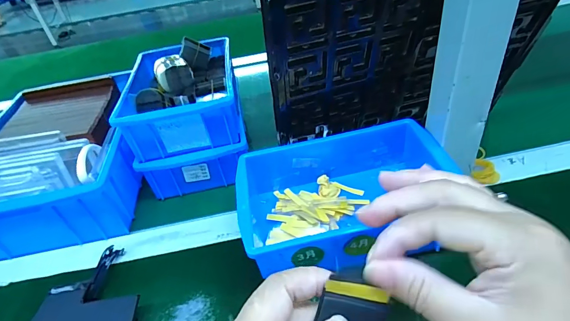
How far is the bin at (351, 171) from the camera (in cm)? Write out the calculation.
Edges: (236, 220), (462, 171)
Real size ≈ 23.5 cm
Size in pixels = sqrt((462 - 236)^2 + (220 - 171)^2) = 231 px
Focal length ≈ 350 px
Depth = focal length * real size / size in pixels = 350 * 23.5 / 231 = 35.6 cm
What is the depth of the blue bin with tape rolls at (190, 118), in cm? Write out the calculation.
Edges: (109, 119), (238, 95)
Real size ≈ 17.0 cm
Size in pixels = sqrt((238 - 109)^2 + (119 - 95)^2) = 131 px
Depth = focal length * real size / size in pixels = 350 * 17.0 / 131 = 45.4 cm
